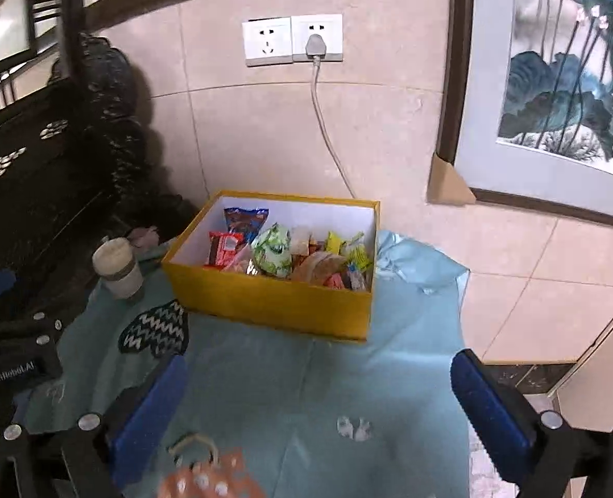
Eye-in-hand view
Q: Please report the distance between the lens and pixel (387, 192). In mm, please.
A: 611 millimeters
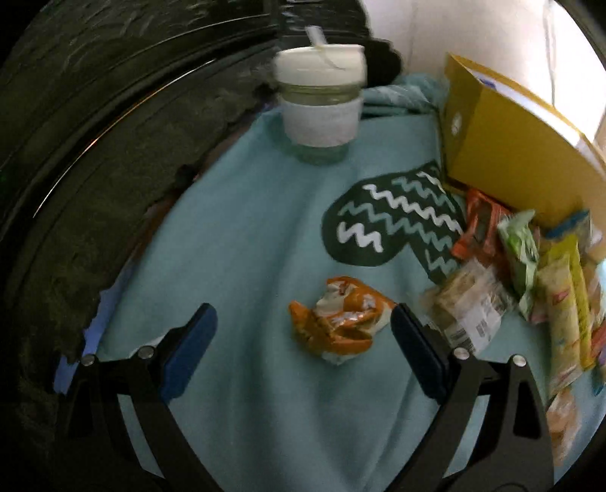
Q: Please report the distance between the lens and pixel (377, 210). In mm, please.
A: 195 millimeters
